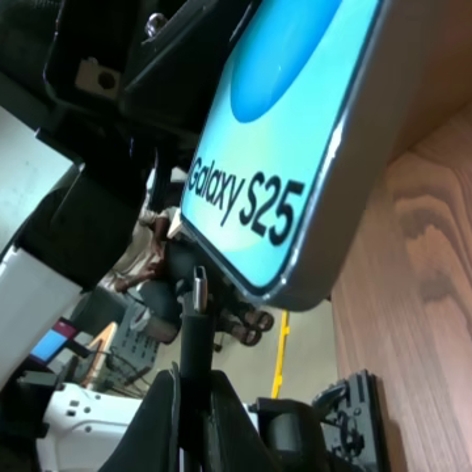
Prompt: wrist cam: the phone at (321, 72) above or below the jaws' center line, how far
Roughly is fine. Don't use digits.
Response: seven centimetres up

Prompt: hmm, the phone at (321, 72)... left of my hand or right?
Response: right

